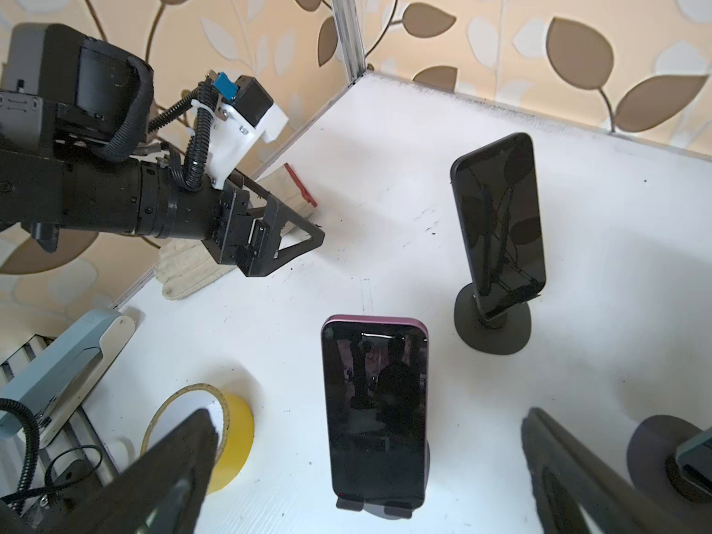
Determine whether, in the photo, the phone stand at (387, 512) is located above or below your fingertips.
Below.

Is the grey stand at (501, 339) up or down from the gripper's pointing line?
Down.

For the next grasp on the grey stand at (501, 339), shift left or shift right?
Right.

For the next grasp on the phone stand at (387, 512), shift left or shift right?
Right.

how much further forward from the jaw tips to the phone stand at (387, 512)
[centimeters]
6.6 centimeters.

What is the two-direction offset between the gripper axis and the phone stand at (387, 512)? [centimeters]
1.7 centimeters right, then 18.1 centimeters down.

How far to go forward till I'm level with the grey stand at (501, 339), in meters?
0.201 meters.

